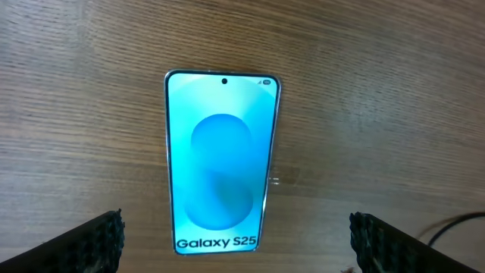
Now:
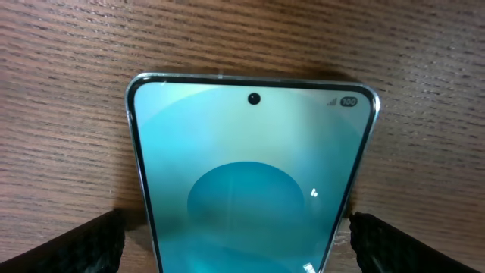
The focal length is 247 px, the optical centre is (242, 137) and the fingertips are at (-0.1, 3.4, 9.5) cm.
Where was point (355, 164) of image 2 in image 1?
[274, 116]
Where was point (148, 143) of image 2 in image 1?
[172, 105]
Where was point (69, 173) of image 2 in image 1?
[121, 127]
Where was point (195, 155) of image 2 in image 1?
[196, 110]
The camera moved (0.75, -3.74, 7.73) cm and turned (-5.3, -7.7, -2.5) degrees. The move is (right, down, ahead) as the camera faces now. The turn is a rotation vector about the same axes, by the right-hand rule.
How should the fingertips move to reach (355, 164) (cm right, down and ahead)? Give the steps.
In image 1: (274, 116)
Lens distortion: small
Corrected for the turn = (274, 116) rotated by (5.3, 7.7, 2.5) degrees = (311, 94)
Shift in y = 94 - 164 = -70 px
Pixels from centre = 94 - 137 = -43 px
Depth = (focal length * move down - pixels from centre * move ahead) / shift = (247 * (-3.74) - (-43) * 7.73) / (-70) = (-923.78 - (-332.39)) / (-70) = -591.39 / (-70) = 8.4 cm
Right of the camera = (x - centre x) * depth / focal length = (355 - 242) * 8.4 / 247 = 3.8 cm
Down from the camera = (y - centre y) * depth / focal length = (164 - 137) * 8.4 / 247 = 0.9 cm
From the fingertips = (right, down, depth) - fingertips = (3.8, 0.9, 8.4) - (-0.1, 3.4, 9.5) = (3.9, -2.5, -1.1) cm
If I closed now, would that point be between the fingertips? no
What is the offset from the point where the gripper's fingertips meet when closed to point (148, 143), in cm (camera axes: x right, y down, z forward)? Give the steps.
In image 1: (172, 105)
Lens distortion: small
Corrected for the turn = (172, 105) rotated by (5.3, 7.7, 2.5) degrees = (208, 80)
Shift in y = 80 - 143 = -63 px
Pixels from centre = 80 - 137 = -57 px
Depth = (focal length * move down - pixels from centre * move ahead) / shift = (247 * (-3.74) - (-57) * 7.73) / (-63) = (-923.78 - (-440.61)) / (-63) = -483.17 / (-63) = 7.7 cm
Right of the camera = (x - centre x) * depth / focal length = (148 - 242) * 7.7 / 247 = -2.9 cm
Down from the camera = (y - centre y) * depth / focal length = (143 - 137) * 7.7 / 247 = 0.2 cm
From the fingertips = (right, down, depth) - fingertips = (-2.9, 0.2, 7.7) - (-0.1, 3.4, 9.5) = (-2.8, -3.2, -1.8) cm
If I closed now, would that point be between the fingertips? no
